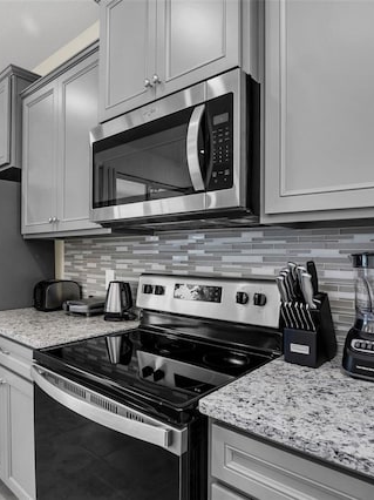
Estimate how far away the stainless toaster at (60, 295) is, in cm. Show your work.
Edges: (33, 295), (82, 295)
True size: about 31.9 cm
Apparent size = 82 - 33 = 49 px
Focal length: about 360 px
Distance from the camera = focal length * true size / apparent size = 360 * 31.9 / 49 = 234.4 cm
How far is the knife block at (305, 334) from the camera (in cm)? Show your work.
Edges: (319, 292), (319, 367)
True size: about 24.5 cm
Apparent size = 367 - 292 = 75 px
Distance from the camera = focal length * true size / apparent size = 360 * 24.5 / 75 = 117.6 cm
